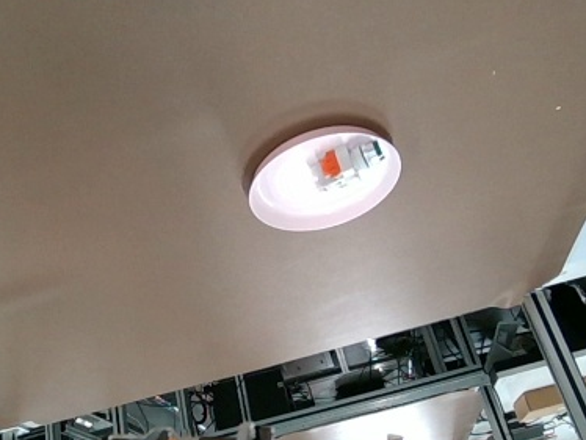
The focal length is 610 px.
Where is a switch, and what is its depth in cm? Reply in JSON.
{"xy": [350, 163], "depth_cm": 67.3}
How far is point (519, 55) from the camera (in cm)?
60.5
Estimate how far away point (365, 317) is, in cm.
113.2
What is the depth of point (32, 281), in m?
0.792
